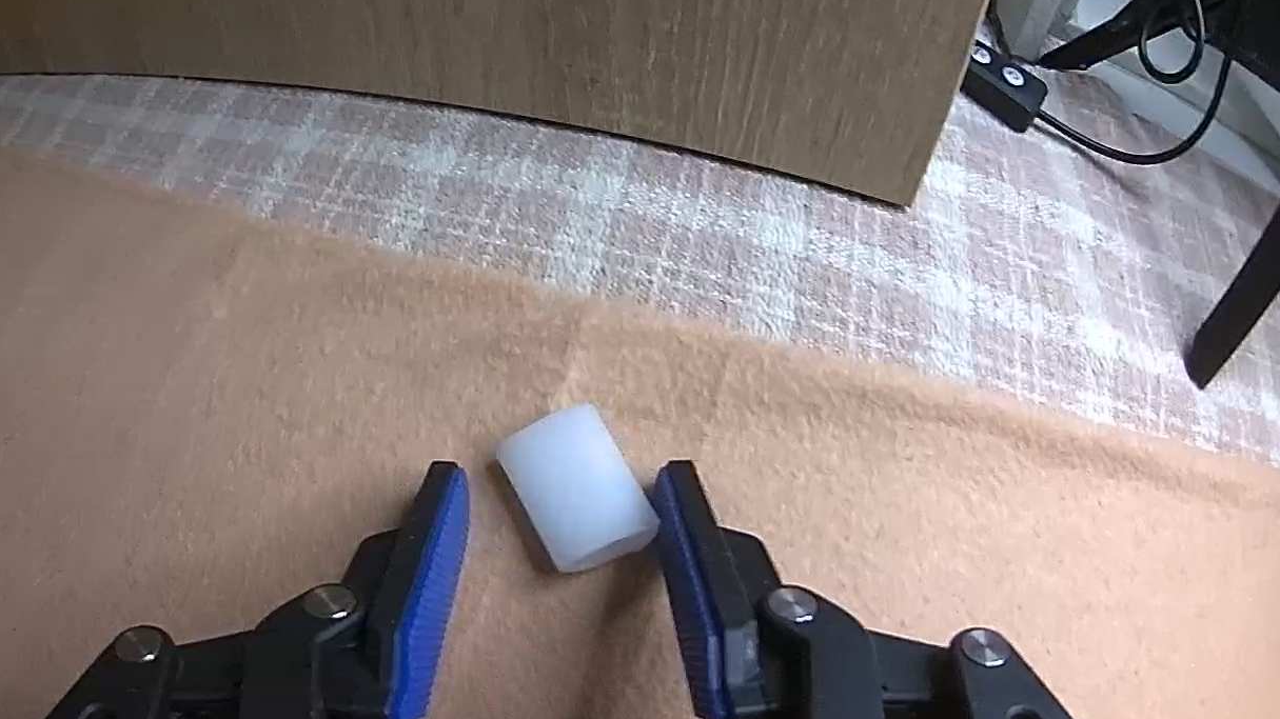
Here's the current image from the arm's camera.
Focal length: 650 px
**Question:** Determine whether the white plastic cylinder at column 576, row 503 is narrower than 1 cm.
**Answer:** no

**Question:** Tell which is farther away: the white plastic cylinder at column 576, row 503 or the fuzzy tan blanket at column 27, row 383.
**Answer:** fuzzy tan blanket

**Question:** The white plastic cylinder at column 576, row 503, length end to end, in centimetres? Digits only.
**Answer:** 2.9

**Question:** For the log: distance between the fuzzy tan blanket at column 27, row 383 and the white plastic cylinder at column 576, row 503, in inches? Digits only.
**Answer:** 6.3

